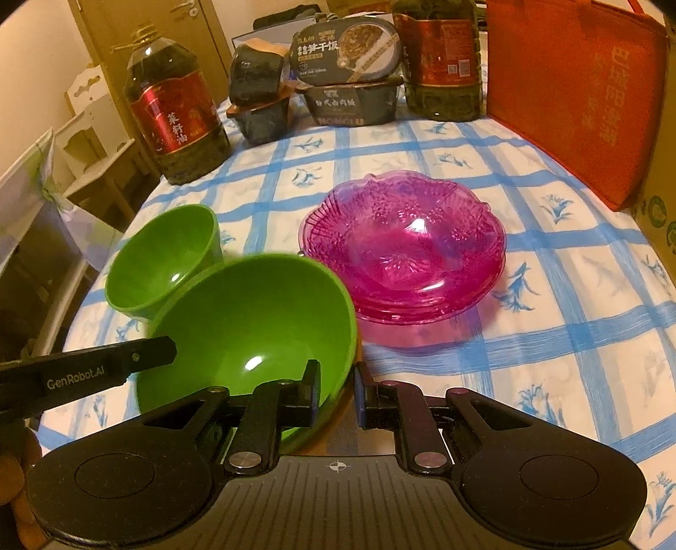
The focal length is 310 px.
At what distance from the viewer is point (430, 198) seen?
12.41 inches

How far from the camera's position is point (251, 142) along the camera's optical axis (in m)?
0.568

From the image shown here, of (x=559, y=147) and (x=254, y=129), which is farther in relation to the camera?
(x=254, y=129)

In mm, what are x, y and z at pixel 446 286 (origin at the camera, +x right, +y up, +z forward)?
(91, 6, 253)

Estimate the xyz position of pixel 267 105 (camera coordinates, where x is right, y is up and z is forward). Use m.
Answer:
(-0.127, 0.343, 0.495)

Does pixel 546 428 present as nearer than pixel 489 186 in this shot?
Yes

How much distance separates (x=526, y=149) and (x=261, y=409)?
20.66 inches

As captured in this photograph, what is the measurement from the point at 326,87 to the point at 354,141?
0.119 metres

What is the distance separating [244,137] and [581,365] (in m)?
0.660

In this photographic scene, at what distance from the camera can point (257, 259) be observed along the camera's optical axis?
7.87 inches

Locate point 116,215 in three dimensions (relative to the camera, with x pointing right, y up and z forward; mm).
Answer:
(-1118, 393, 1284)

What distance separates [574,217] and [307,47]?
0.518m

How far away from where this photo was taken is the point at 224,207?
448 mm

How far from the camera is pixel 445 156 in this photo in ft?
1.372

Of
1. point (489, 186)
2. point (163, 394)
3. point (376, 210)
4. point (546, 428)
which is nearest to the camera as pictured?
point (546, 428)

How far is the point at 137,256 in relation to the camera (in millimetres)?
329

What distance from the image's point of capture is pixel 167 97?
41.8 centimetres

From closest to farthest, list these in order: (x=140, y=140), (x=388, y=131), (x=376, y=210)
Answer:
(x=376, y=210)
(x=388, y=131)
(x=140, y=140)

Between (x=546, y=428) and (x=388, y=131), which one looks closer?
(x=546, y=428)

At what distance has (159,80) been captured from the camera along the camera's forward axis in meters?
0.391

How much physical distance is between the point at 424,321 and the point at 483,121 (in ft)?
1.554

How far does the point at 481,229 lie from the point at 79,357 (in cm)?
31.1

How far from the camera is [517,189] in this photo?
1.143 feet
